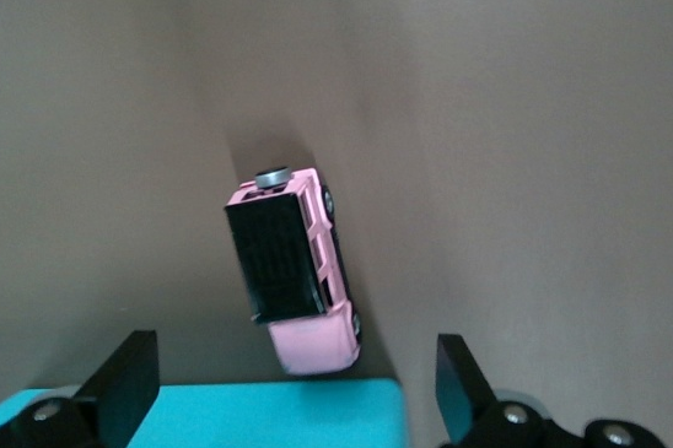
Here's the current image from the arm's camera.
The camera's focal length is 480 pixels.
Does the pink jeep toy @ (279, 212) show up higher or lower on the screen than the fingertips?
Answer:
Higher.
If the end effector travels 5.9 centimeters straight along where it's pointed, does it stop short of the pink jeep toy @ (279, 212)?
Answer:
Yep.
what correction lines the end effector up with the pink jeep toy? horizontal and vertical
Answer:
1.6 centimeters left, 2.8 centimeters up.
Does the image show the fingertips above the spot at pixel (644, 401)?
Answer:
Yep.
